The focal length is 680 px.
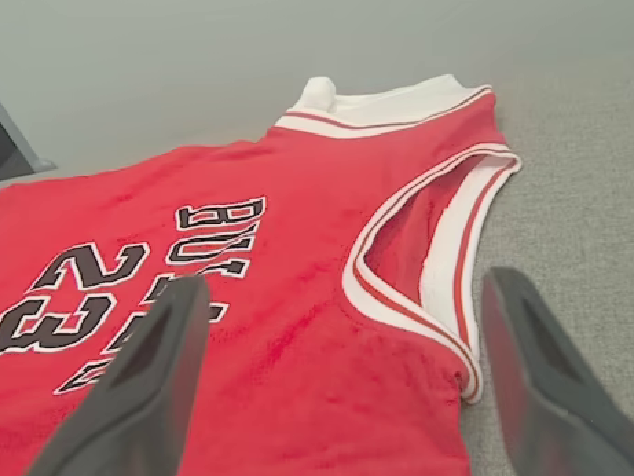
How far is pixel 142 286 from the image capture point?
0.380m

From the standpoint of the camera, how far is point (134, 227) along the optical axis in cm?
44.0

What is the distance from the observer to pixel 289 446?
255 mm

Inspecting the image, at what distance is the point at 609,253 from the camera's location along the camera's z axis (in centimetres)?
28.1

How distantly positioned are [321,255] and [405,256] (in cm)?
4.8

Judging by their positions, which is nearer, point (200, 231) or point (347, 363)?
point (347, 363)

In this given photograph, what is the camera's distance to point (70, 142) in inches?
36.93

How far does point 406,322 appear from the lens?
265 millimetres

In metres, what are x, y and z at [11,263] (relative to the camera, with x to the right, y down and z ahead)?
(-0.210, 0.017, 0.474)

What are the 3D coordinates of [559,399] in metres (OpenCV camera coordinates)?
(0.029, 0.019, 0.082)

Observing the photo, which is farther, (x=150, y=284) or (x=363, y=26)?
(x=363, y=26)

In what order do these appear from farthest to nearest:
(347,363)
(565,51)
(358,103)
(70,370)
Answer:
(565,51) → (358,103) → (70,370) → (347,363)

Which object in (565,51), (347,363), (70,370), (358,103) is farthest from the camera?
(565,51)

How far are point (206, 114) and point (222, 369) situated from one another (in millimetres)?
602

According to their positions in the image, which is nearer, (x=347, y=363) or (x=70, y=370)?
(x=347, y=363)

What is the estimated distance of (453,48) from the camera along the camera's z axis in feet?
2.374

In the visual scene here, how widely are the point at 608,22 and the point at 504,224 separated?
1.516ft

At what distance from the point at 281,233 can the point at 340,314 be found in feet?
0.285

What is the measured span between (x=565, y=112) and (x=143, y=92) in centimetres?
60.6

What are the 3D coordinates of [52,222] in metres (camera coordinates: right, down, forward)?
(-0.194, -0.012, 0.504)

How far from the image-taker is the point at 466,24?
2.307 feet

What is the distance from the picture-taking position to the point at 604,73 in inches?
16.12

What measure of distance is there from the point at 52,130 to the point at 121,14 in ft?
0.757
